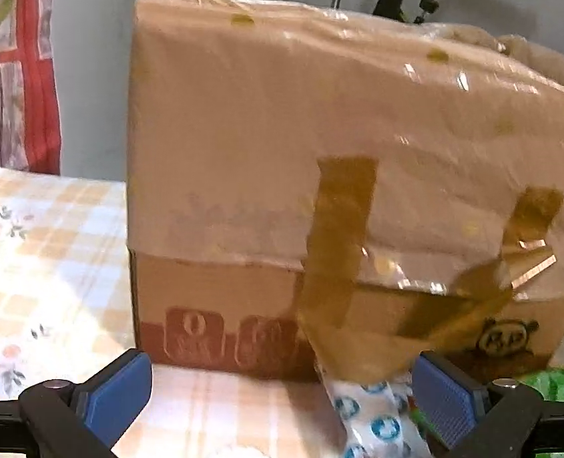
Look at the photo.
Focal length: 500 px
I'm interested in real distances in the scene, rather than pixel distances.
How far would I have to move to get from the spot at pixel x=227, y=268 to the spot at pixel x=414, y=197 in a straight line? Roughly 107 mm
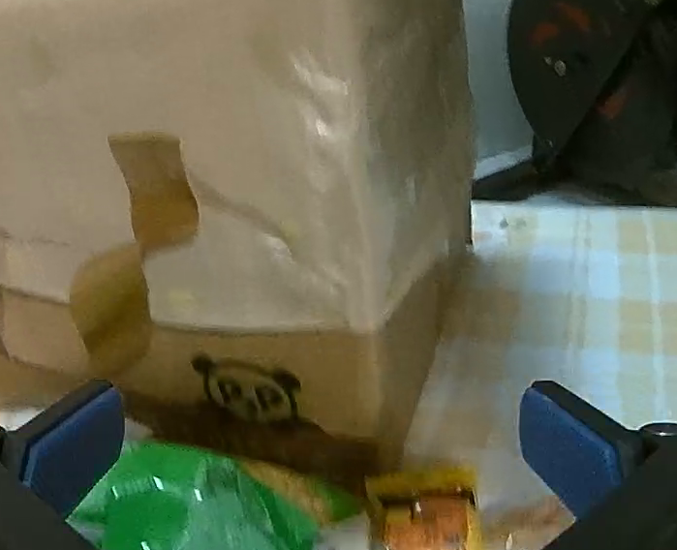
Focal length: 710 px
How far would I have to move to get from the spot at pixel x=360, y=116 to the spot at pixel x=520, y=48 in a straight line? Roughly 1367 mm
